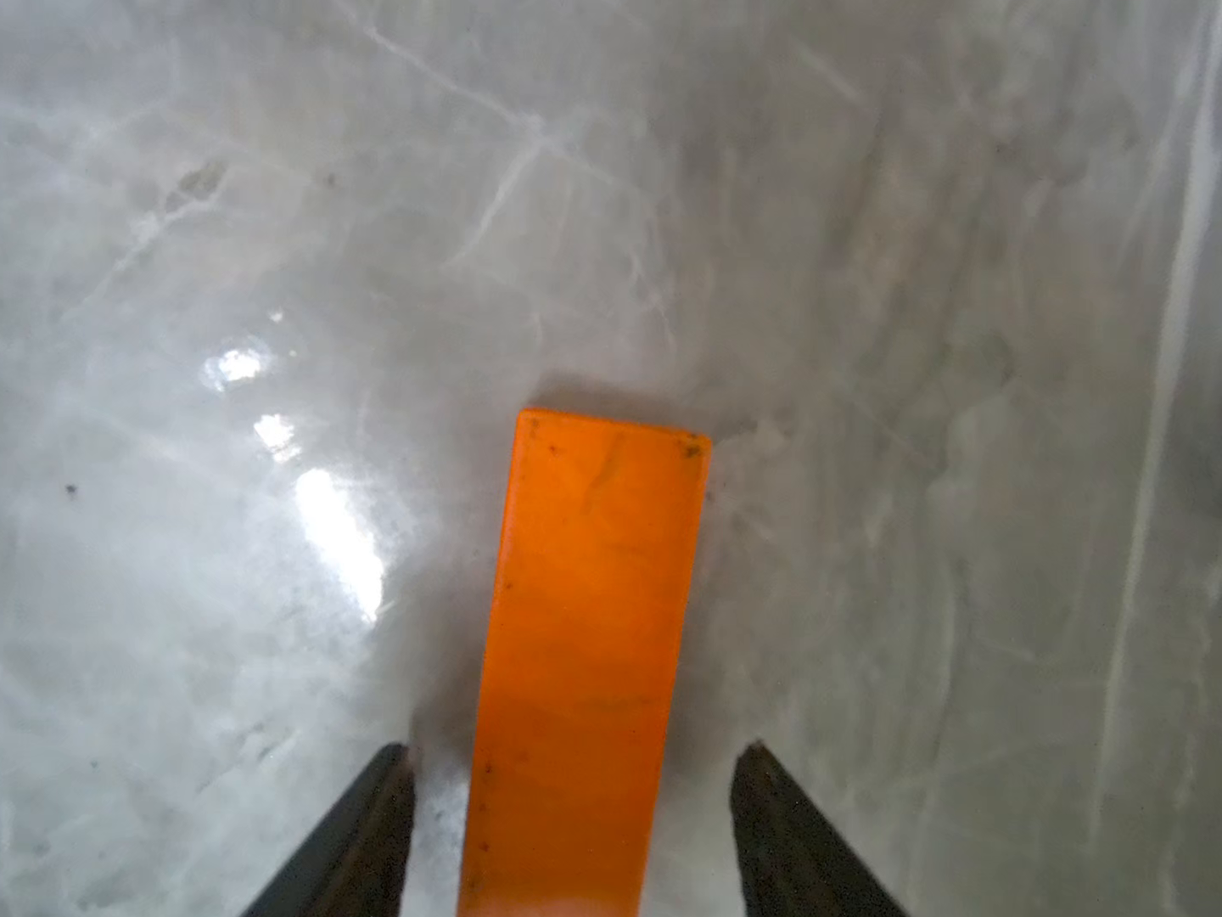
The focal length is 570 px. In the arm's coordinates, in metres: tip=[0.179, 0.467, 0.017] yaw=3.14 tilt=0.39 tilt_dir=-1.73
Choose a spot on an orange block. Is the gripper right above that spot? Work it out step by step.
Orange block: at (587, 650)
Spot straight below the gripper: (573, 778)
Offset right in the image ≈ 0.001 m
Offset up in the image ≈ 0.024 m
Image right, in the arm's axes = (cos(yaw), sin(yaw)) = (cos(3.14), sin(3.14)) = (-1.000, 0.002)
Image up, in the arm's axes = (-sin(yaw), cos(yaw)) = (-0.002, -1.000)
Move = offset right × image right + offset up × image up = 0.001 × (-1.000, 0.002) + 0.024 × (-0.002, -1.000) = (-0.001, -0.024) m
Goal = tip + move = (0.179, 0.467) + (-0.001, -0.024) = (0.178, 0.443) m
Distance to move = √((-0.001)² + (-0.024)²) = 0.024 m
Lined up (within 0.02 m)? 0.024 ≥ 0.02, so no
